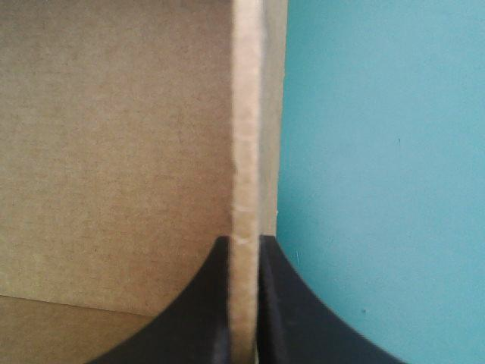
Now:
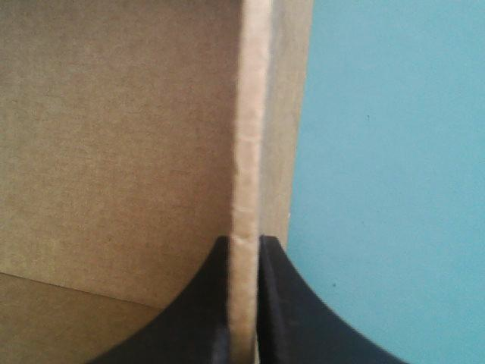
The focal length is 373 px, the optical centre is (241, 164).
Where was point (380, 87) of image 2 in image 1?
[404, 105]
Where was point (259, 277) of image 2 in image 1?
on the gripper
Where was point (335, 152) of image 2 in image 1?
[359, 171]
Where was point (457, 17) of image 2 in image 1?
[483, 31]
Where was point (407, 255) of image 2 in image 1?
[438, 275]
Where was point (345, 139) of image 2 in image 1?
[369, 158]
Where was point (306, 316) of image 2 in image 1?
on the gripper
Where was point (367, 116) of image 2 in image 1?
[392, 134]
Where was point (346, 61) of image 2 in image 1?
[369, 81]
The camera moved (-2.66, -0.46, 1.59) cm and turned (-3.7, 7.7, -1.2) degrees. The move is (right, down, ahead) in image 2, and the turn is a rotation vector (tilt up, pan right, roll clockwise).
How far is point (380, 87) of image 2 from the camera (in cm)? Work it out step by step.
Same point in image 1: (404, 105)
Lens distortion: small
Corrected for the turn = (404, 105) rotated by (3.7, -7.7, 1.2) degrees = (350, 86)
Parallax in x = 350 - 380 = -30 px
Pixels from centre = 350 - 241 = 109 px
Depth = (focal length × move right - pixels from centre × move ahead) / parallax = (373 × (-2.66) - 109 × 1.59) / (-30) = (-992.18 - 173.31) / (-30) = -1165.49 / (-30) = 38.8 cm
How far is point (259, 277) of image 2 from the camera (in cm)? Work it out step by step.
Same point in image 1: it moves with the camera, so can't triangulate
Estimated depth ≈ 9.8 cm
